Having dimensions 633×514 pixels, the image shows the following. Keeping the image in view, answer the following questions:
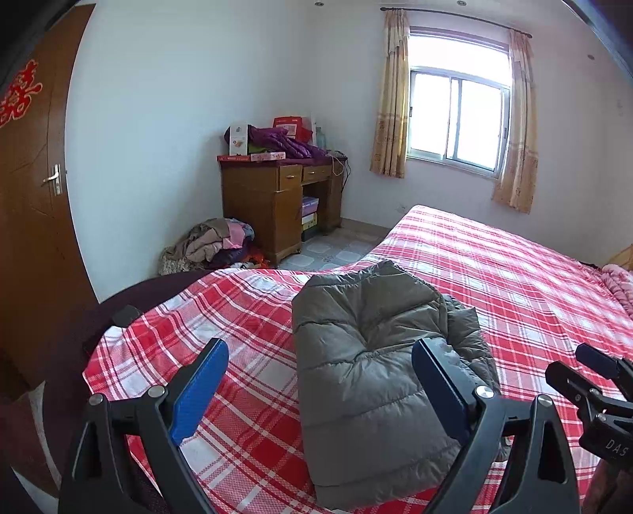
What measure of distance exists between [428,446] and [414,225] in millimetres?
973

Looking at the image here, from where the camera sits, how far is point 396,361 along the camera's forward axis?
0.759 ft

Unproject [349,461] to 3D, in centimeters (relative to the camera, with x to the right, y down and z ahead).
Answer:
(2.7, 16.5, 16.8)

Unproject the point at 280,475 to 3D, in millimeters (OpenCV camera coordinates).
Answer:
(-39, 210, 188)

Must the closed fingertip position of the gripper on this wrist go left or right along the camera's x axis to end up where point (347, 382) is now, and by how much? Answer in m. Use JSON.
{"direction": "right", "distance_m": 0.028}

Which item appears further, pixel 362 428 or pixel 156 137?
pixel 156 137

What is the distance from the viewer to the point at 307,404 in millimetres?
216

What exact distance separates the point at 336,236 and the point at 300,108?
142.0cm

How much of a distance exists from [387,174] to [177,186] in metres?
1.723

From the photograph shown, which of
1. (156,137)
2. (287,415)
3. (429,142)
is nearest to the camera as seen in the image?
(287,415)

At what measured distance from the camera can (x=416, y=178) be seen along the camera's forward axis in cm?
202.4

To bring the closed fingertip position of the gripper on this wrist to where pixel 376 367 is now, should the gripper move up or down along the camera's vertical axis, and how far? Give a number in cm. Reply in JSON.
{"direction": "down", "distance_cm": 5.9}

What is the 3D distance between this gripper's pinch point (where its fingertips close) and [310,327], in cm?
14.5

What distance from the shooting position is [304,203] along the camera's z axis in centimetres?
190.2

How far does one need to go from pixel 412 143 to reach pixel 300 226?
1.352 metres

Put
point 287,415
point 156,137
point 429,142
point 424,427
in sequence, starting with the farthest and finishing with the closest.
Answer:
1. point 429,142
2. point 156,137
3. point 287,415
4. point 424,427

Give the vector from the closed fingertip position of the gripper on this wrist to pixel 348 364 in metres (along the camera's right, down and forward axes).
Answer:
(0.030, 0.056, 0.103)

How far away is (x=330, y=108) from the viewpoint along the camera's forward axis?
2.082 metres

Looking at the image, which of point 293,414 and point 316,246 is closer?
point 293,414

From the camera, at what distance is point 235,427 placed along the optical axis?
23.2 cm

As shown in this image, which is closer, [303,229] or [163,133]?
[163,133]

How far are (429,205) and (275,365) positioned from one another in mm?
2182

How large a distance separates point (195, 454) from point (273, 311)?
0.879ft

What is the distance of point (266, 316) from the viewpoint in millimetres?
404

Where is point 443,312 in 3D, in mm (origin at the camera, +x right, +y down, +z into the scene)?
(181, 57, 320)

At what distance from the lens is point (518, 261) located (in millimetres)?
757

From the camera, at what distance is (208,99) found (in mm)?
1256
